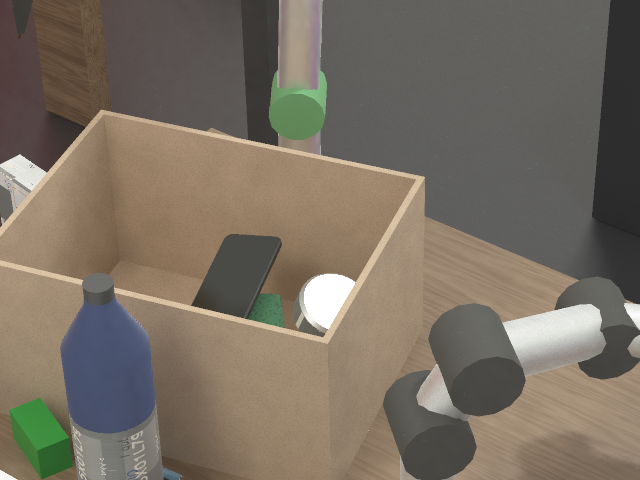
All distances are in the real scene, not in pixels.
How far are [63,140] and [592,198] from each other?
1.067 meters

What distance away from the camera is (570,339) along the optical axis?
6.182ft

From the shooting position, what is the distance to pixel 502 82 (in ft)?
12.935

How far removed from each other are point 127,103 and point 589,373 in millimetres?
2104

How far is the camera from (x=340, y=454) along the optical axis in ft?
6.534

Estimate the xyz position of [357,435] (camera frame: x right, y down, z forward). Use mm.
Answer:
(41, 212, 2040)

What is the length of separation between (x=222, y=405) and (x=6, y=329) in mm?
254

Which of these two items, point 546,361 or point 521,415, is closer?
point 546,361

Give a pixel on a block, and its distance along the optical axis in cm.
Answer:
[41, 438], 201.8 cm

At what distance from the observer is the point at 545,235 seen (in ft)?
11.563

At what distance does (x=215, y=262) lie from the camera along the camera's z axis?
2.108m

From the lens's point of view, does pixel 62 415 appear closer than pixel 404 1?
Yes

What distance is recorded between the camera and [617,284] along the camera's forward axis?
11.173 feet

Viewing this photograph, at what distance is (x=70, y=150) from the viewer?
2.136 m

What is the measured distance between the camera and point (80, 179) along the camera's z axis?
7.119 feet

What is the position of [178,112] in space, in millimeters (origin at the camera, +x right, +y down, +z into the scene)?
(-292, -263, 3877)

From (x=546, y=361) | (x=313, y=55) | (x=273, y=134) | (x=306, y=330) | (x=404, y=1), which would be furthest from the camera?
(x=404, y=1)

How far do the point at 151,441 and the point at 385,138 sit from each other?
1.956m
